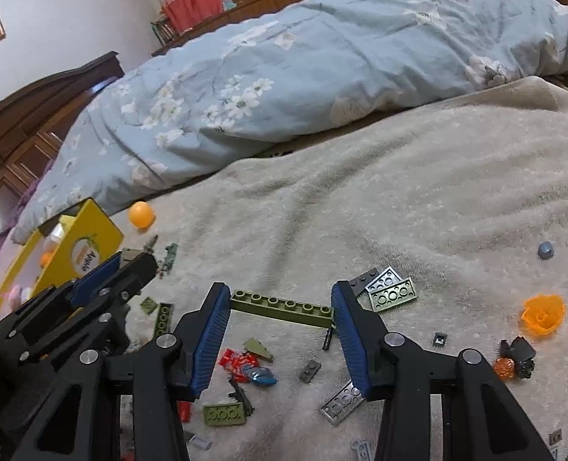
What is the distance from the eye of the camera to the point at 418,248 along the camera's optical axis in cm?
18.1

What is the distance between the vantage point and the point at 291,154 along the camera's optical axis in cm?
34.2

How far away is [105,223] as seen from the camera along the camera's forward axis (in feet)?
1.184

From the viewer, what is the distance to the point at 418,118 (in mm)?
276

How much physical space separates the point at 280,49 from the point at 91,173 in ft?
1.680

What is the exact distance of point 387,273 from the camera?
18.3cm

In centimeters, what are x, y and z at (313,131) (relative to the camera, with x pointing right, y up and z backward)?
(3.9, 13.0, -33.9)

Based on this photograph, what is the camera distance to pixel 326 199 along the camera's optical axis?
0.257m

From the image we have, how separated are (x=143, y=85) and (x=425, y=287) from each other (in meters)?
0.720

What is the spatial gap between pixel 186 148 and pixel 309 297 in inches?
11.62

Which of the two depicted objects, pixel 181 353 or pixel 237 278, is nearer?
pixel 181 353

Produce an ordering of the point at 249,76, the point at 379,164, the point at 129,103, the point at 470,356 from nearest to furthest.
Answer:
1. the point at 470,356
2. the point at 379,164
3. the point at 249,76
4. the point at 129,103

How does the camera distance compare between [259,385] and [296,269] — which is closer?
[259,385]

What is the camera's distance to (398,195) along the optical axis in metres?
0.225

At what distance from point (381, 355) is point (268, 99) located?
1.115 ft

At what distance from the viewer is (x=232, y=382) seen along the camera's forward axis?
0.169m

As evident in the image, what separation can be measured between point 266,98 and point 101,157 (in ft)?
1.680

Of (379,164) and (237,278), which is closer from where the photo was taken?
(237,278)

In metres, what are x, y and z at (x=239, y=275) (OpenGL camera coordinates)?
(-0.040, -0.041, -0.238)

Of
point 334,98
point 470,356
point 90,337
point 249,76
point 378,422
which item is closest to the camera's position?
point 470,356

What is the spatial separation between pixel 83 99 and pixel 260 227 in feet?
5.581

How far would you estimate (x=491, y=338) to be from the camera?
0.392 ft

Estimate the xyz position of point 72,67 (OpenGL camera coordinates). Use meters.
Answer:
(-1.371, 1.031, -1.097)
